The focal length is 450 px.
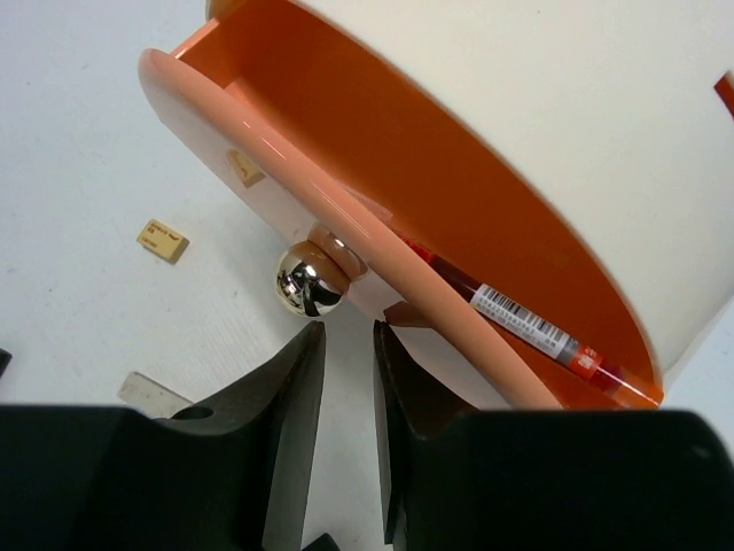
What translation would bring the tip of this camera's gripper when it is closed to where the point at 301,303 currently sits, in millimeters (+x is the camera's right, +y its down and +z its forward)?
(-18, -9, 17)

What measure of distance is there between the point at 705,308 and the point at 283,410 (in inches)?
4.66

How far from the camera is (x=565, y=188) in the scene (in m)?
0.097

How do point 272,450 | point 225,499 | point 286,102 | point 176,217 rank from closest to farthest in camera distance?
1. point 225,499
2. point 272,450
3. point 286,102
4. point 176,217

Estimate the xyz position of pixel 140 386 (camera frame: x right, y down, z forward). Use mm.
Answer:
(-168, 77, 330)

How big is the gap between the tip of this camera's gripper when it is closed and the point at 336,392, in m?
0.196

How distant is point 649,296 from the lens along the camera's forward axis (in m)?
0.106

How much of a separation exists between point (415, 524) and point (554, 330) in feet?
0.299

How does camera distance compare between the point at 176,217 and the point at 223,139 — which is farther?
the point at 176,217

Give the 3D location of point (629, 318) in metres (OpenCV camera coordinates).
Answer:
(0.064, 0.009, 0.109)

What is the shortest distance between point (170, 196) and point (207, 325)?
11.4cm

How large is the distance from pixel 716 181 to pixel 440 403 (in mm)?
91

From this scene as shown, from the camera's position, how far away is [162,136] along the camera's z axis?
38.3 cm

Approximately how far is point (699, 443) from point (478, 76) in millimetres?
87

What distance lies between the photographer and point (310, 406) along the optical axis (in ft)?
0.414

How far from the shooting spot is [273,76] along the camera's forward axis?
0.180 metres

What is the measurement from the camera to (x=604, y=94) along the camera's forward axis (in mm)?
101

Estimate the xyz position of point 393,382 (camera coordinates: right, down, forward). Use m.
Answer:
(0.006, 0.021, 0.095)

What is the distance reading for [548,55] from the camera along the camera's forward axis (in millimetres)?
100

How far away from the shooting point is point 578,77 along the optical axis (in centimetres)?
10.0

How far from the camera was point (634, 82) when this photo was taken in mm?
102

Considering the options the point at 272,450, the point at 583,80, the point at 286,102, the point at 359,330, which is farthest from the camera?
the point at 359,330

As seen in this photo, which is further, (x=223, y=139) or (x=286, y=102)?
(x=286, y=102)

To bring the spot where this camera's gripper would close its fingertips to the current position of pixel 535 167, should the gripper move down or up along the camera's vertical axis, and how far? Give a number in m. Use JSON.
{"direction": "up", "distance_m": 0.041}

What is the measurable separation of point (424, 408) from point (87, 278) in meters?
0.366

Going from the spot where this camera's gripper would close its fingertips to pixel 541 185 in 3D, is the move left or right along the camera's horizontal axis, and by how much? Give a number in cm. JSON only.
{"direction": "right", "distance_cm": 4.4}

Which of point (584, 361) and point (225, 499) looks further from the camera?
point (584, 361)
